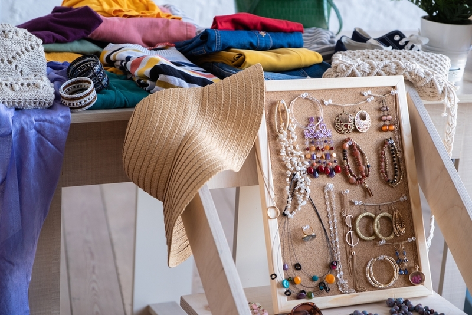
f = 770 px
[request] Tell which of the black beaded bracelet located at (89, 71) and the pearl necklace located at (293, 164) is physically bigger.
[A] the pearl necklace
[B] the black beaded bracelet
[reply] [A] the pearl necklace
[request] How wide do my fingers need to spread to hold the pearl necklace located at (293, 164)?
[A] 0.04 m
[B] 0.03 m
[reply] [A] 0.04 m
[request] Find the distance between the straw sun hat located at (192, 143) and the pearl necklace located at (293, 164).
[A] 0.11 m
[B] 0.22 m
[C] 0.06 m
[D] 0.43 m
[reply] [B] 0.22 m
